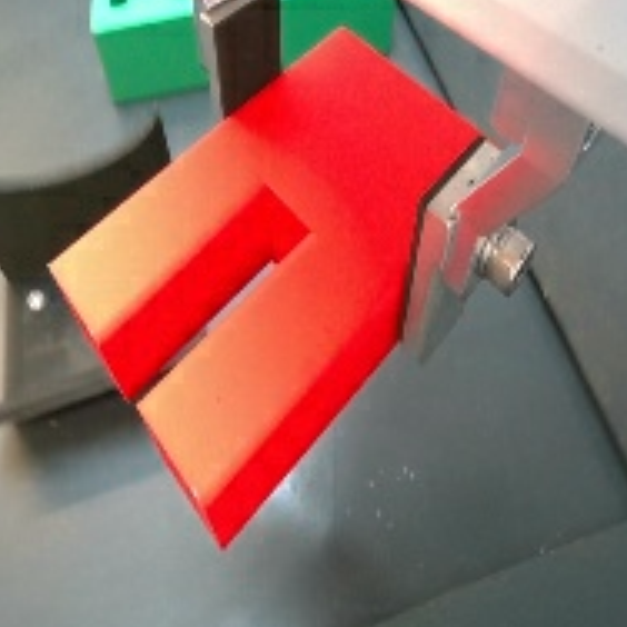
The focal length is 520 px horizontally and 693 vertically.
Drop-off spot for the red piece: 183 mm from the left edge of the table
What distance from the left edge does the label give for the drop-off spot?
183 mm

Please report the distance between the lens and the point at 431,215. Answer in a sentence.
The distance between the lens and the point at 431,215 is 112mm.

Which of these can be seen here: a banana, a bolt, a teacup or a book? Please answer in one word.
Bolt

Between the point at 451,271 and the point seen at 131,41, how far is it? Reply in plain English.
Straight-line distance, the point seen at 131,41 to the point at 451,271: 345mm.

Which is the far one, the point at 408,258 or the point at 505,428? Answer in a sentence.
Seen from the camera, of the point at 408,258 and the point at 505,428 the further one is the point at 505,428.

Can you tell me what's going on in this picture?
A red block with a slot cut into it is seen up close beside a metal bracket with a bolt, with green objects and a dark grey surface behind it.

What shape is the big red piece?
It is a blocky U shape, with two straight prongs and a slot between them.

Which of these two is further from the camera: the point seen at 131,41, the point at 161,401? Answer in a sentence.
Between the point seen at 131,41 and the point at 161,401, the greater distance from the camera belongs to the point seen at 131,41.

